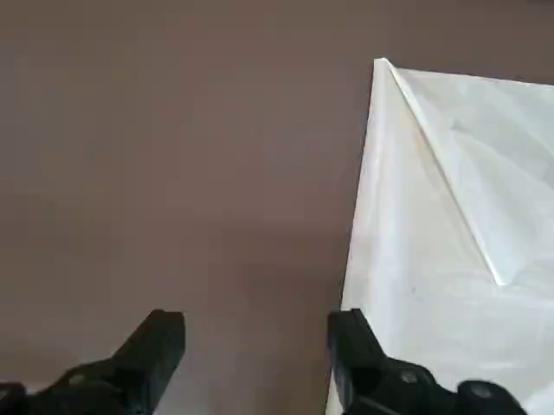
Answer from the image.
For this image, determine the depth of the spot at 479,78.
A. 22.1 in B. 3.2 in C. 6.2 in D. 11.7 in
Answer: A. 22.1 in
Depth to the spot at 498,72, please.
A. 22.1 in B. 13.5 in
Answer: A. 22.1 in
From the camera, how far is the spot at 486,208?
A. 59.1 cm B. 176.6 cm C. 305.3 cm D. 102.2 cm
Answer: A. 59.1 cm
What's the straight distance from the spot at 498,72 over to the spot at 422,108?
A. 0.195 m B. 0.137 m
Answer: B. 0.137 m
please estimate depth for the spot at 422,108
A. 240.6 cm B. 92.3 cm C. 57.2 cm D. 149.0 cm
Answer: C. 57.2 cm
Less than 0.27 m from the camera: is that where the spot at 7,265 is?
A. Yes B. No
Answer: B. No
